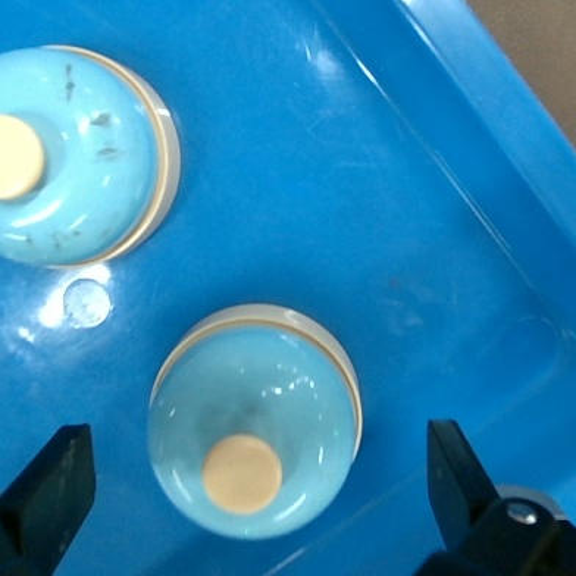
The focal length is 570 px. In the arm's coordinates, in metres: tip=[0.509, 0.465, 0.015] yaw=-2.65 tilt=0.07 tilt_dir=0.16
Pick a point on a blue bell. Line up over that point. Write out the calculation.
Blue bell: at (252, 423)
Going straight down, the gripper lands at: (259, 432)
Gap right in the image ≈ 0.001 m
Gap up in the image ≈ 0.012 m
Image right, in the arm's axes = (cos(yaw), sin(yaw)) = (cos(-2.65), sin(-2.65)) = (-0.882, -0.472)
Image up, in the arm's axes = (-sin(yaw), cos(yaw)) = (0.472, -0.882)
Move = gap right * image right + gap up * image up = 0.001 * (-0.882, -0.472) + 0.012 * (0.472, -0.882) = (0.005, -0.011) m
Target = tip + move = (0.509, 0.465) + (0.005, -0.011) = (0.514, 0.454) m
Distance to move = sqrt(0.005^2 + (-0.011)^2) = 0.012 m
Lined up before moving (within 0.02 m)? 0.012 < 0.02, so yes
